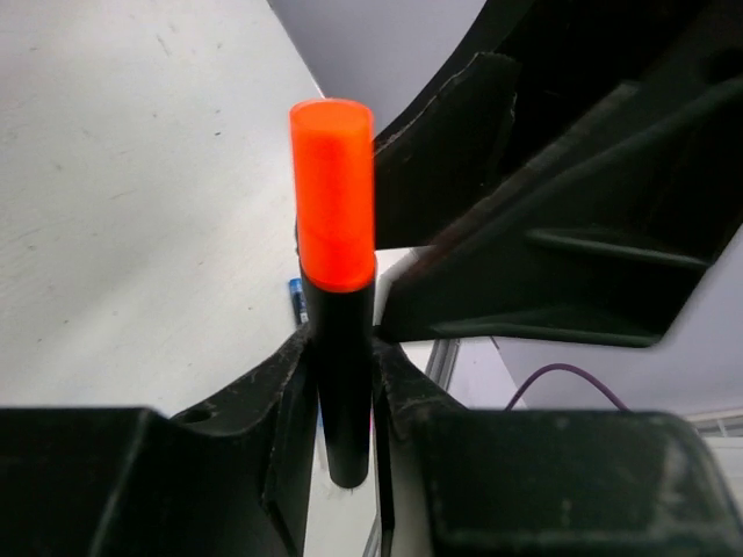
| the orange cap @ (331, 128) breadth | 1.4 centimeters |
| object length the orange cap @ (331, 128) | 3.5 centimeters |
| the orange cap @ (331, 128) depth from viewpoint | 7.2 centimeters |
